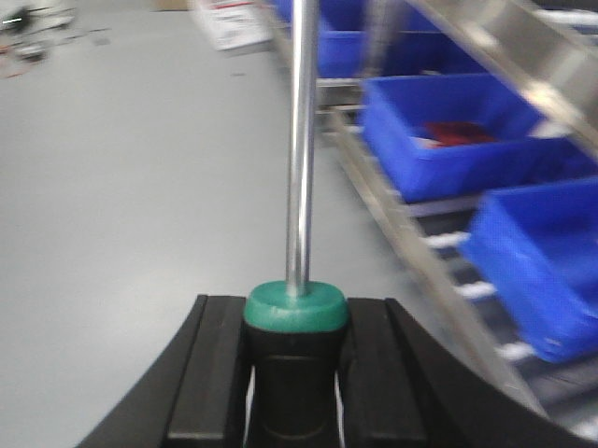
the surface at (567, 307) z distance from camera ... 0.82 m
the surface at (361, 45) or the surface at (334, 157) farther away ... the surface at (334, 157)
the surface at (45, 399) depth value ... 1.16 m
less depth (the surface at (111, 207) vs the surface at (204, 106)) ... the surface at (111, 207)
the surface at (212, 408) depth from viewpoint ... 0.08 m
